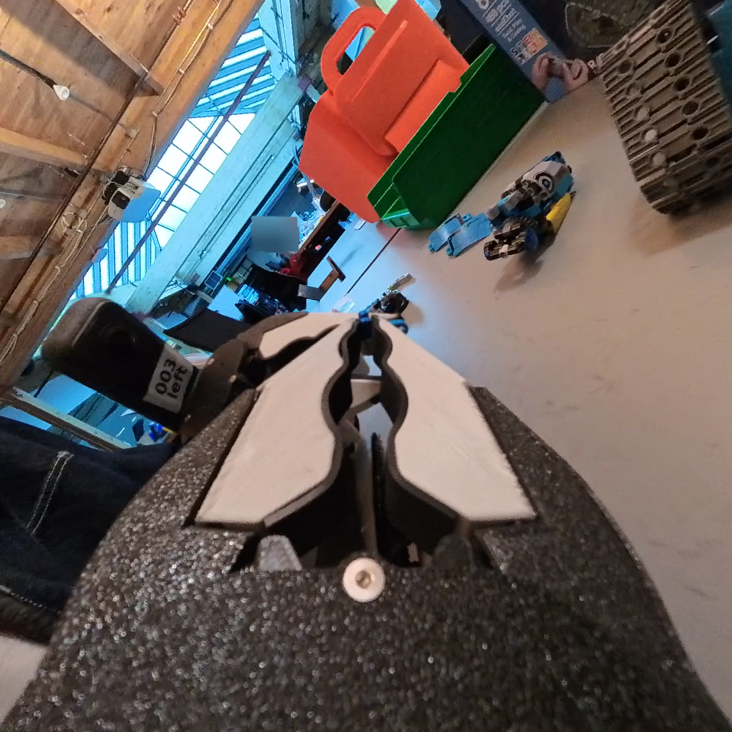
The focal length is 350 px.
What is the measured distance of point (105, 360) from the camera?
7.49 inches

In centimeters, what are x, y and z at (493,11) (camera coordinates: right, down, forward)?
(15.1, -41.7, 39.6)

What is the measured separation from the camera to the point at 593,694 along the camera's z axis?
42 mm

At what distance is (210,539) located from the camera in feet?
0.203

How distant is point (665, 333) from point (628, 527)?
0.294ft

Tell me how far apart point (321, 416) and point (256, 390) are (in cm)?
2.2

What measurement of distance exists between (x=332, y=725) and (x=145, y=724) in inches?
0.82

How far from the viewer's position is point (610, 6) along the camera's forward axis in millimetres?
326

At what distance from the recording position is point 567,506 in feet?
0.216

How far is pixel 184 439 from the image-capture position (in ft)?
0.734

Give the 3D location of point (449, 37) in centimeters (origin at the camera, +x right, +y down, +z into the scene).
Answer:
(28.6, -112.5, 115.4)

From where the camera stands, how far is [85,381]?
188mm

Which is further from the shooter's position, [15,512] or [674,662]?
[15,512]

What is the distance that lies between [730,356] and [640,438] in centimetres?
4.4

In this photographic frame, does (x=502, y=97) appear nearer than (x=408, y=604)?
No

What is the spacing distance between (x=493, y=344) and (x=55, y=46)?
483.9 centimetres

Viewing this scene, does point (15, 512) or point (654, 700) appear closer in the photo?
point (654, 700)

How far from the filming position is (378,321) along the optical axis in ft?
0.417

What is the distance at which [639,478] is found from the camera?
133mm

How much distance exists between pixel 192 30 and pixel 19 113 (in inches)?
82.00

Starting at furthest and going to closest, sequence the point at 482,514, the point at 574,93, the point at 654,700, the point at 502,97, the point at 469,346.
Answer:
1. the point at 502,97
2. the point at 574,93
3. the point at 469,346
4. the point at 482,514
5. the point at 654,700

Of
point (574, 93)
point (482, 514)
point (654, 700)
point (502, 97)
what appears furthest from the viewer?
point (502, 97)

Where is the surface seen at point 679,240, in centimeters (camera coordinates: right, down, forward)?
(16.5, -6.7, 18.0)
